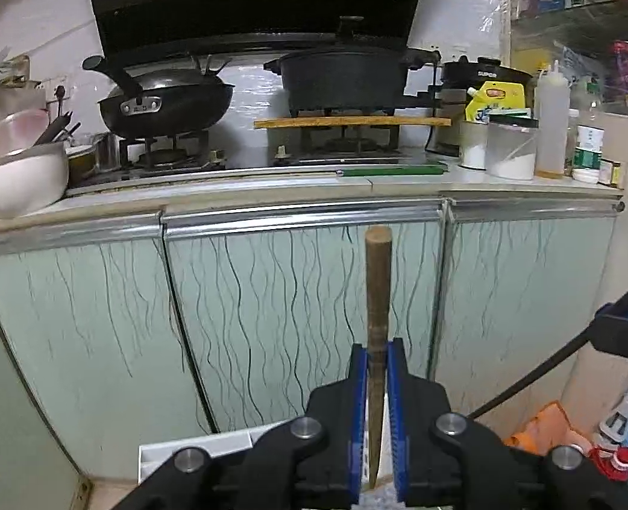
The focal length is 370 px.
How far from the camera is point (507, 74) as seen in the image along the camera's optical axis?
754mm

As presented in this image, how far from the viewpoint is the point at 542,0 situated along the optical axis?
29.78 inches

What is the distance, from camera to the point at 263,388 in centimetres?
66.8

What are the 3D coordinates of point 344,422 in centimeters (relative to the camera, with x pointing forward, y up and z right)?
(8.2, -4.0, 0.6)

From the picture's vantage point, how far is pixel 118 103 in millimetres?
622

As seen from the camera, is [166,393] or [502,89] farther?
[502,89]

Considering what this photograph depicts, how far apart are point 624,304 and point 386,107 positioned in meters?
0.693

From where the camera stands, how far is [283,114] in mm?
1039

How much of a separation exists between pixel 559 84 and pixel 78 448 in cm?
136.3

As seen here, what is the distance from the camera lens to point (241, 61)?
97.1cm

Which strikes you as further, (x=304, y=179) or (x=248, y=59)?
(x=248, y=59)

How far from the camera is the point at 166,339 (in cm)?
60.8

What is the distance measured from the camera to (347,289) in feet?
1.987

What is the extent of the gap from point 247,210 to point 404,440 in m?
0.498

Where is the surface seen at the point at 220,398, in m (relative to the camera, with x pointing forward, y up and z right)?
(0.668, -0.274, -0.189)

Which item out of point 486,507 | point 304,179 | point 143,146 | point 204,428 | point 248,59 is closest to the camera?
point 486,507

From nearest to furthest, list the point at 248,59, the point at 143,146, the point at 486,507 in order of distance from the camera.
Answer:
the point at 486,507, the point at 143,146, the point at 248,59

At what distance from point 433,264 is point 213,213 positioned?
36.5cm

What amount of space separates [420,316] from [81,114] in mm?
1138

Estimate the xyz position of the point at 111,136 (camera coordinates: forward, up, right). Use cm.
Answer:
(88.3, 32.4, -57.1)

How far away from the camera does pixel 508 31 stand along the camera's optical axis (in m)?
0.933

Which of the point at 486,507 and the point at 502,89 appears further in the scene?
the point at 502,89

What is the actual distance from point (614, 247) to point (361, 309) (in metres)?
0.586
